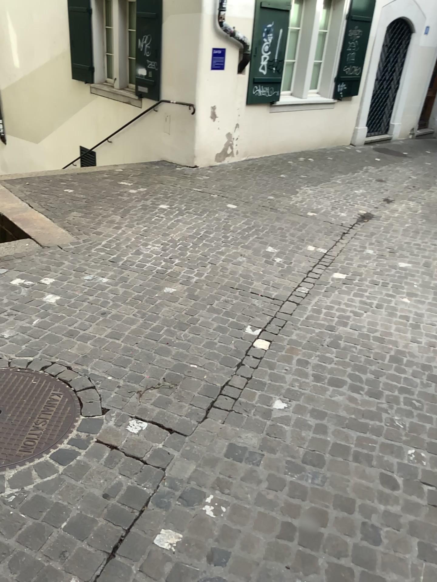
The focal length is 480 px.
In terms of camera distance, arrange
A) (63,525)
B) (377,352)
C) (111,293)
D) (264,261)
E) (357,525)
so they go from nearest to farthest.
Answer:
1. (63,525)
2. (357,525)
3. (377,352)
4. (111,293)
5. (264,261)

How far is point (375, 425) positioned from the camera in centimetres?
242

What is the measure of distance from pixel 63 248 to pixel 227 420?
259 centimetres

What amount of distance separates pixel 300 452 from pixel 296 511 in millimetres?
353

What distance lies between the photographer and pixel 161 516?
1814 mm

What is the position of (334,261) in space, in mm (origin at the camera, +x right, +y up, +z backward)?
(1106, 220, -4562)

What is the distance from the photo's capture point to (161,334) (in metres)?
3.08

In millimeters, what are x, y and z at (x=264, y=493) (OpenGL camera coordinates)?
(188, -847, -1956)

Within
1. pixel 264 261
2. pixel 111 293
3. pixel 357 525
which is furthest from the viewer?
pixel 264 261

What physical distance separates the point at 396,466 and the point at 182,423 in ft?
3.27

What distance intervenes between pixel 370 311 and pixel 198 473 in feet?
6.97

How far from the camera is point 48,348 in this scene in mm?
2787

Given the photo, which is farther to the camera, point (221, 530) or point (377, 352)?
point (377, 352)

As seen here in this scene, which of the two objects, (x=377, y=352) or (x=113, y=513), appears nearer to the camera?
(x=113, y=513)

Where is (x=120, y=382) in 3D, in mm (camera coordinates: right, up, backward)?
(-517, -519, -2572)

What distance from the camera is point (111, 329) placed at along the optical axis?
10.0ft

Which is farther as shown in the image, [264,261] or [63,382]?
[264,261]

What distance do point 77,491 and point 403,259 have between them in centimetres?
380

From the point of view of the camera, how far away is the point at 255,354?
300 cm

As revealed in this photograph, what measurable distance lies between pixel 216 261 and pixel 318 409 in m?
2.06

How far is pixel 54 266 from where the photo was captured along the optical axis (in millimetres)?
3918

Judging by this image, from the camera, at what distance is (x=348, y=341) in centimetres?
322

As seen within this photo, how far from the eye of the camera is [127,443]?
2154 mm
